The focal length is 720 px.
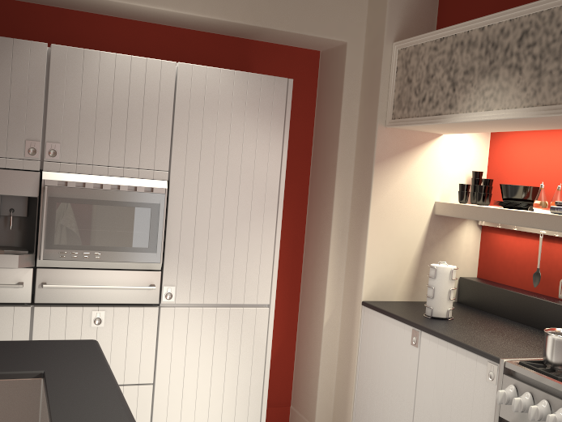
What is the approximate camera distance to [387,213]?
4.35 meters

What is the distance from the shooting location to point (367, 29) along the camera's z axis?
4.48m

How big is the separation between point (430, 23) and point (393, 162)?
884mm

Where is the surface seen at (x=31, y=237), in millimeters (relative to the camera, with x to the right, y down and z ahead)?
(-1268, 137, 3761)

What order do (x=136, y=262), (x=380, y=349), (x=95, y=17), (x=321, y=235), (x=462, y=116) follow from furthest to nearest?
(x=321, y=235), (x=95, y=17), (x=380, y=349), (x=136, y=262), (x=462, y=116)

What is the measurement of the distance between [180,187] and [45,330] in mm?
985

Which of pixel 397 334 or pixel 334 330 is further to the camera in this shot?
pixel 334 330

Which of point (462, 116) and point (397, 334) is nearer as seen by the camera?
point (462, 116)

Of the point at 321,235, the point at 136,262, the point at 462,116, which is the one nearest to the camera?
the point at 462,116

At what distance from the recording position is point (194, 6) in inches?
163

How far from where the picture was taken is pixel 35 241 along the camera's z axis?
3651 millimetres

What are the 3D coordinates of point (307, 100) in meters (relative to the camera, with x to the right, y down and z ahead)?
(0.18, -0.74, 4.86)

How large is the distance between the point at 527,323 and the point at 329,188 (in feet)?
4.86

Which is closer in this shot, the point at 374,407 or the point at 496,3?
the point at 496,3

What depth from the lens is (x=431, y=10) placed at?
4.35 metres

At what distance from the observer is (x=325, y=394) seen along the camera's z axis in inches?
181

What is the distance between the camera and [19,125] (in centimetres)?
358

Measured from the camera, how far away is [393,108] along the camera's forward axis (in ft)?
13.9

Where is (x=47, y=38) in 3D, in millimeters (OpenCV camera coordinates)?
(-1349, -1000, 4285)

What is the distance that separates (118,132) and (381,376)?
6.44 ft

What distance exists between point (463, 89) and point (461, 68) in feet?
0.39

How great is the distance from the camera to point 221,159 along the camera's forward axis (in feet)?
12.9

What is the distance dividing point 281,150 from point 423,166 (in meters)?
0.96
